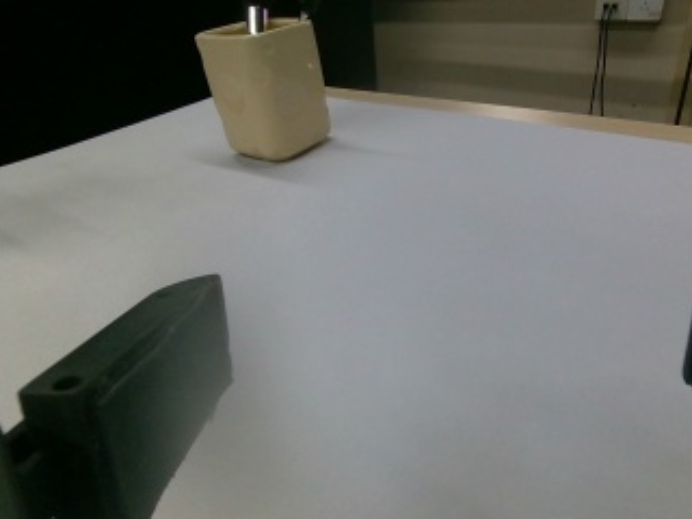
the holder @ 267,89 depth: 39 cm
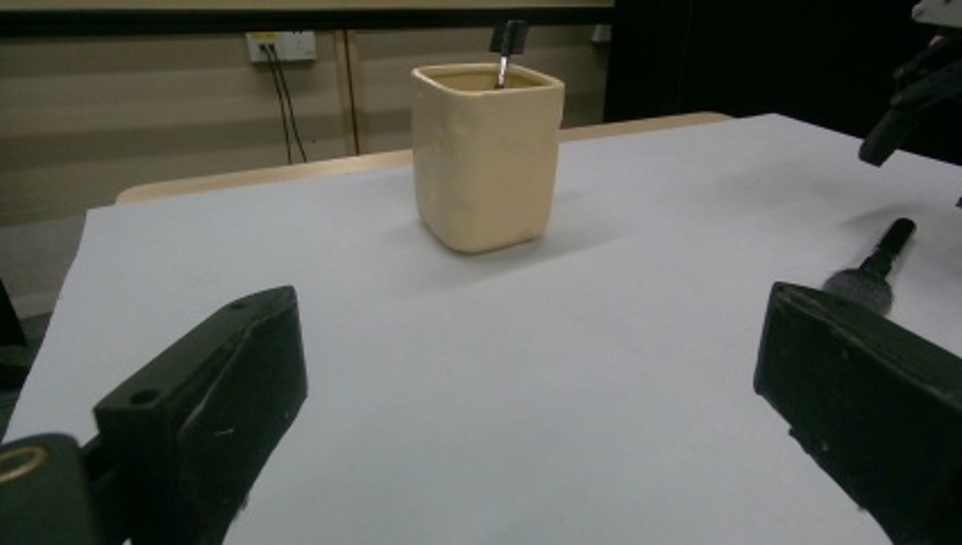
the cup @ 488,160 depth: 30 cm
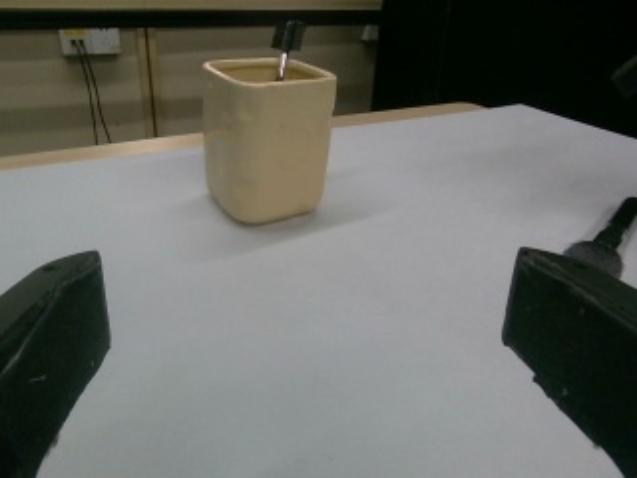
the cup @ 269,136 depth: 30 cm
